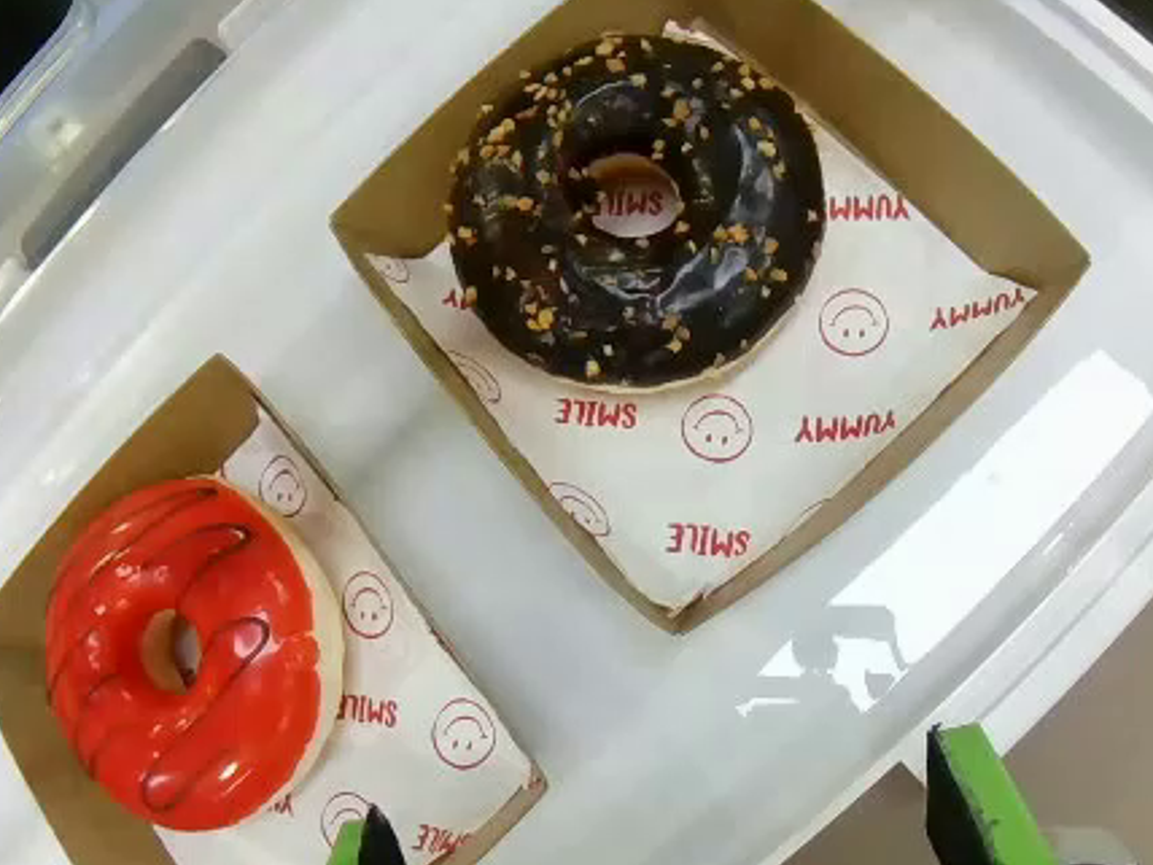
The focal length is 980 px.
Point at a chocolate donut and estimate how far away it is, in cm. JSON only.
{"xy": [602, 308], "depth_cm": 22.0}
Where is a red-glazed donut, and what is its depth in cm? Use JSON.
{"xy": [195, 755], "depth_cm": 22.9}
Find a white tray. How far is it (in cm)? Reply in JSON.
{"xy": [1008, 553], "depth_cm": 21.8}
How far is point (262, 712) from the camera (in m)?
0.228
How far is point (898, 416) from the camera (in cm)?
22.1
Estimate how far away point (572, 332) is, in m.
0.220
